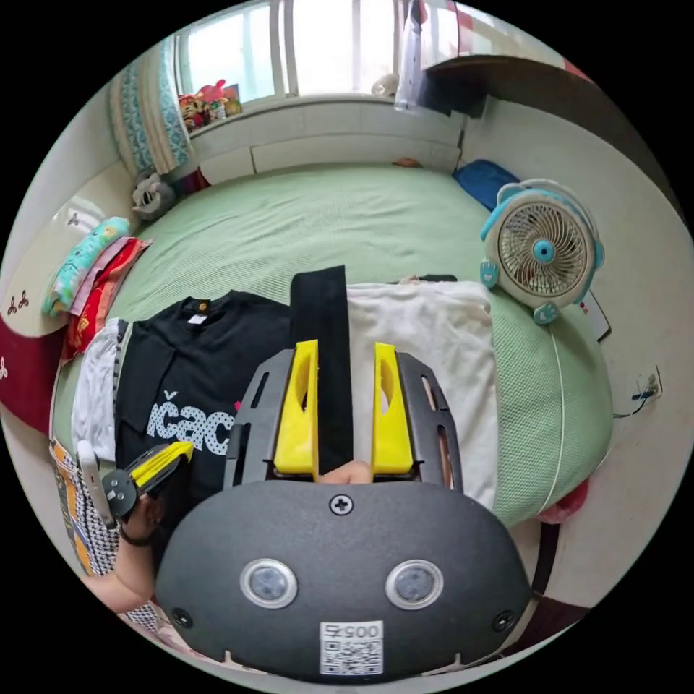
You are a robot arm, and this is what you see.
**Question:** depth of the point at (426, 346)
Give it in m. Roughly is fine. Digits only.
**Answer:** 0.21

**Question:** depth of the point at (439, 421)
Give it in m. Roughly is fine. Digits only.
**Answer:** 0.07

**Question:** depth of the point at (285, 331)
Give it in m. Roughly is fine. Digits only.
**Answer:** 0.34

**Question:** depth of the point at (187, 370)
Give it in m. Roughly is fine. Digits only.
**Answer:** 0.31

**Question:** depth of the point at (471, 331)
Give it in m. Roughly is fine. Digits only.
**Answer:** 0.21

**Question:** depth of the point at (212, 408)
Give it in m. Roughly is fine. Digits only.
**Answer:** 0.29

